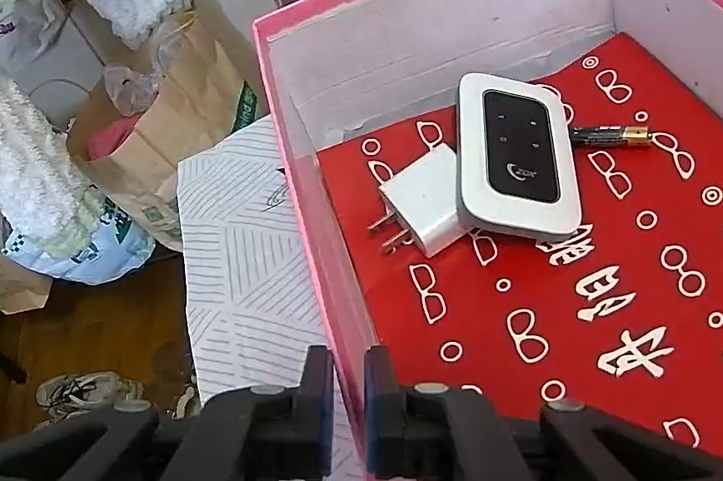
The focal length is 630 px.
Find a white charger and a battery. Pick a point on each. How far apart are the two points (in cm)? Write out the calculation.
White charger: at (424, 200), depth ≈ 28.7 cm
Battery: at (611, 136), depth ≈ 28.2 cm
Gap in the image plane ≈ 9.9 cm
Depth gap = 28.7 − 28.2 = 0.5 cm
Straight-line distance = √(gap in the image plane² + depth gap²) = √(9.9² + 0.5²) = 9.9 cm
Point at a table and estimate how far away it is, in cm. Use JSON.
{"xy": [236, 285], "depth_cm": 32.3}
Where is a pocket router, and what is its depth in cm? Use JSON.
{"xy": [517, 152], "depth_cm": 28.6}
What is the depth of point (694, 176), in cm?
25.3
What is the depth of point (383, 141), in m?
0.33
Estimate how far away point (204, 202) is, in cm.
37.4
